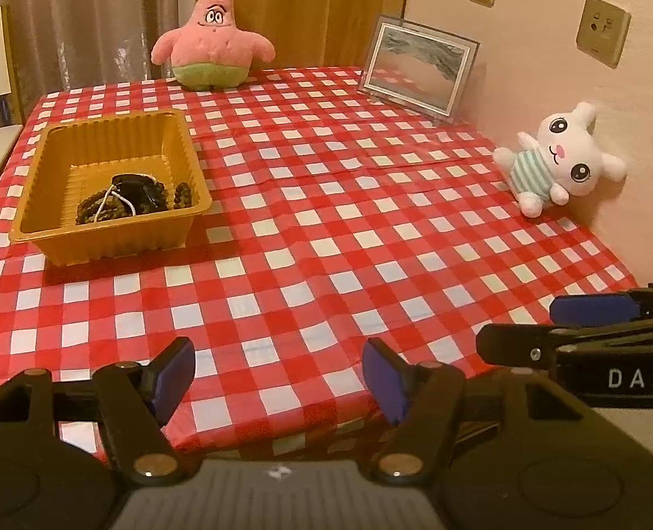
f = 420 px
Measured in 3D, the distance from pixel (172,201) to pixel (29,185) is 0.183m.
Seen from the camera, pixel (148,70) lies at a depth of 1.478m.
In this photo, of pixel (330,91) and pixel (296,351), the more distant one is pixel (330,91).
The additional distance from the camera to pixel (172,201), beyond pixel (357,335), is 0.117m.
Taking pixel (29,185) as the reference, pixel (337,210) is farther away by 0.140m.
